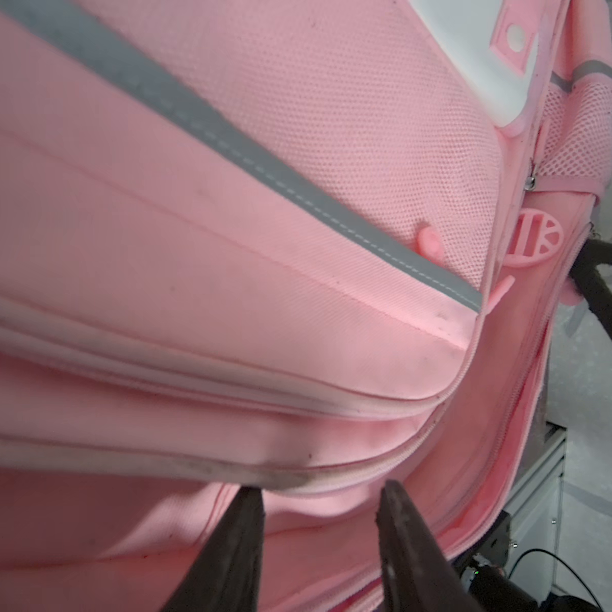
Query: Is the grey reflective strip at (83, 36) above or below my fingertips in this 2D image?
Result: above
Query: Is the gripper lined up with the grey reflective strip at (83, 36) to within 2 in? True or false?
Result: false
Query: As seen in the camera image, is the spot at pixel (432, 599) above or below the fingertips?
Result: below
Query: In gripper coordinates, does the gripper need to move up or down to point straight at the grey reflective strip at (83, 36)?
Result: up
